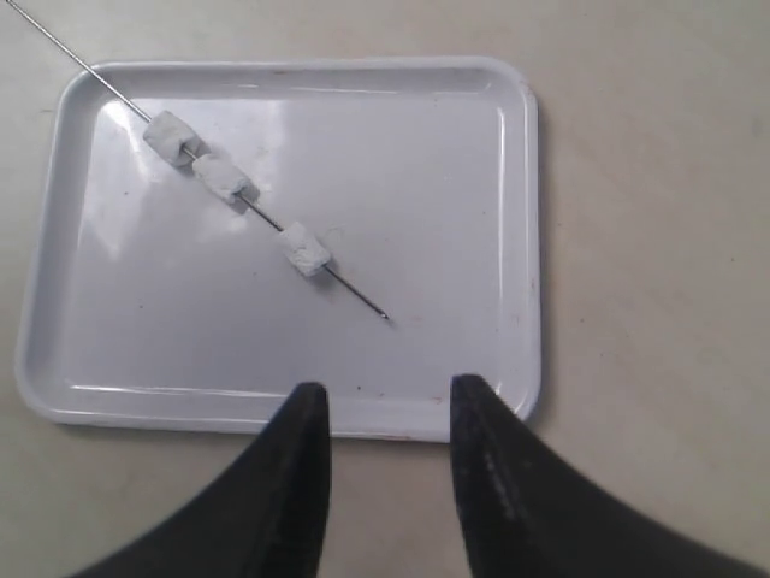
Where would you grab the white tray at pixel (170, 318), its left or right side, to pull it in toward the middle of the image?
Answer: right
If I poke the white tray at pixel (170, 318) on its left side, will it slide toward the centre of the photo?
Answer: yes
